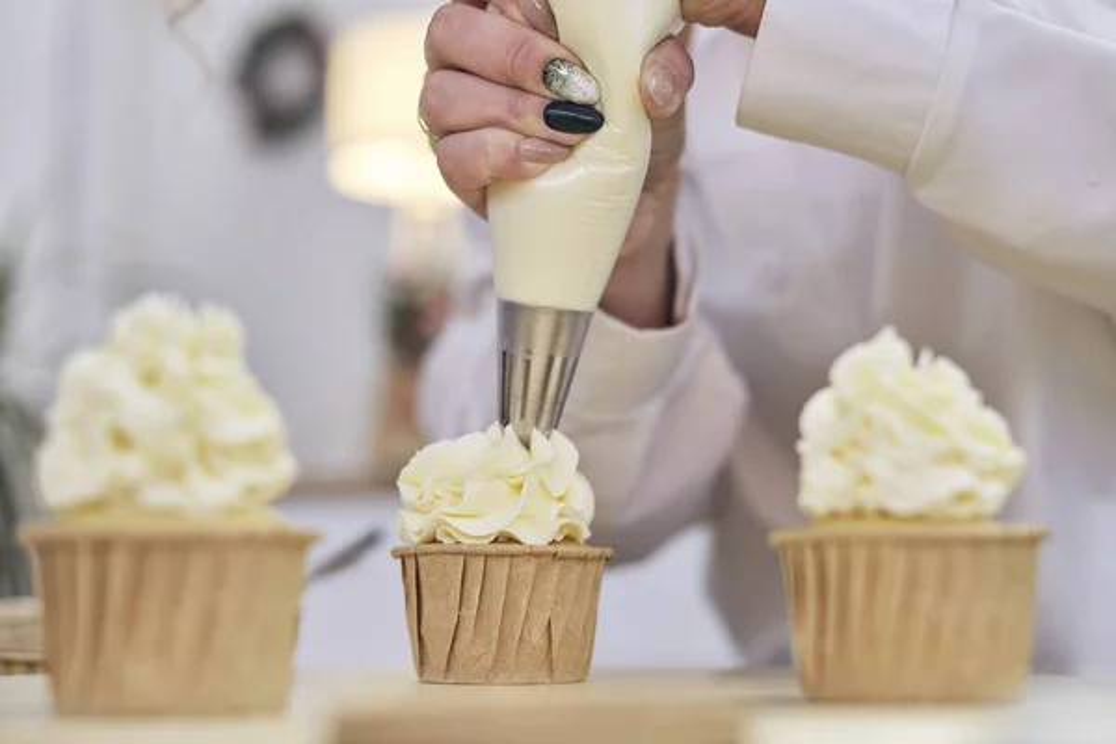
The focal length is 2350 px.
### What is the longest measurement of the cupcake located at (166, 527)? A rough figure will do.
Approx. 102 millimetres

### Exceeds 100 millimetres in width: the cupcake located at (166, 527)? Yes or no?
No

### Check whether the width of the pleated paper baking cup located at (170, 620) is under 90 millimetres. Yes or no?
Yes

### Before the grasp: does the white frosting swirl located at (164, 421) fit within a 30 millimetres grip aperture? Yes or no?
No

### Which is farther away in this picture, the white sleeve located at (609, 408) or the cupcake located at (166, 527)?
The white sleeve

